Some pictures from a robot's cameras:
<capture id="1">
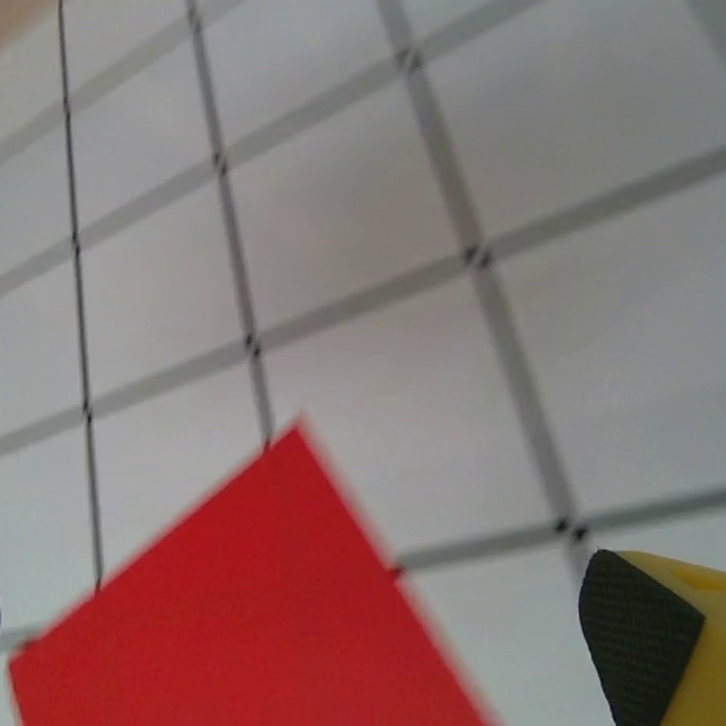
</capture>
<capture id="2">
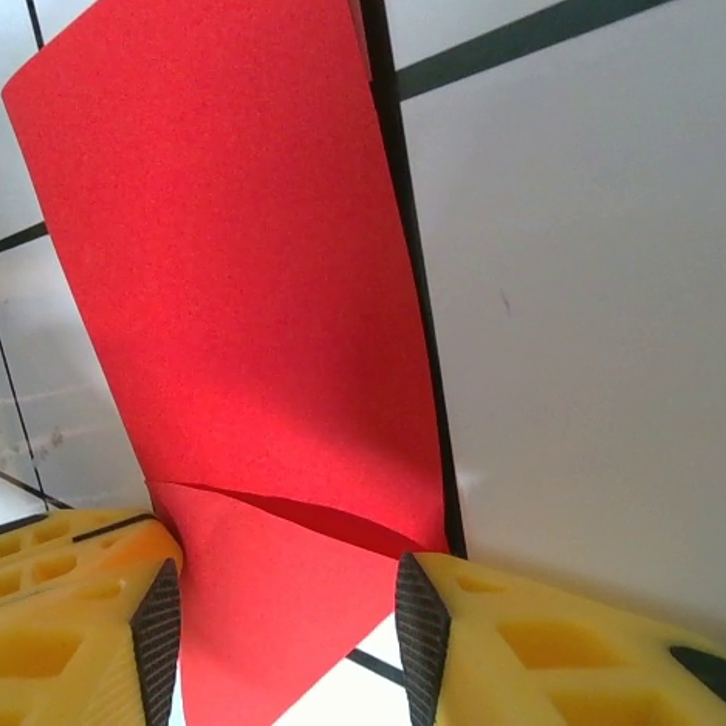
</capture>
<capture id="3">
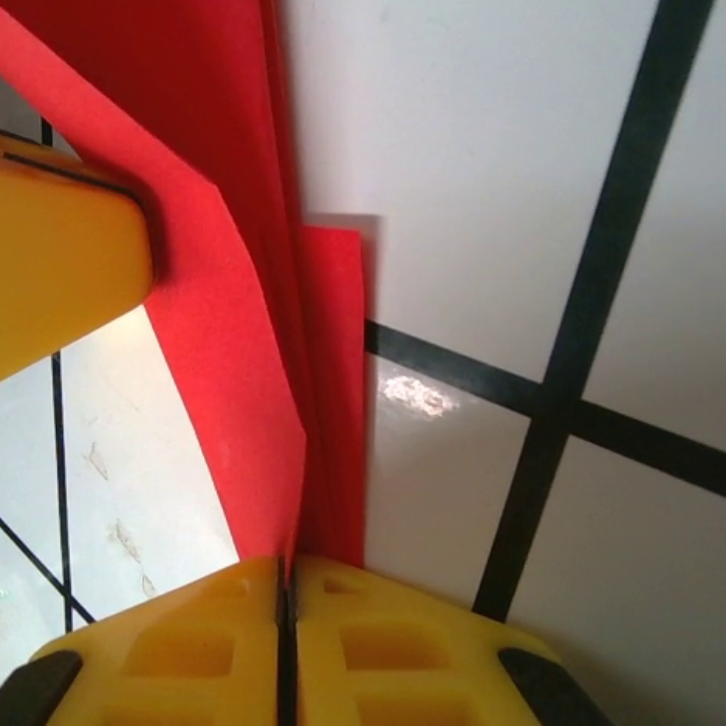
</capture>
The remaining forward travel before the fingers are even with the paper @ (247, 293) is 0.6 cm.
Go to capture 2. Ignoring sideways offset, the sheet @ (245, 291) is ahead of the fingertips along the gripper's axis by 4.1 cm.
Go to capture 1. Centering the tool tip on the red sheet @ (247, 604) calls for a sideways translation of 1.4 cm to the left.
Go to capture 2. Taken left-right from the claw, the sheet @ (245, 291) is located 0.8 cm to the left.
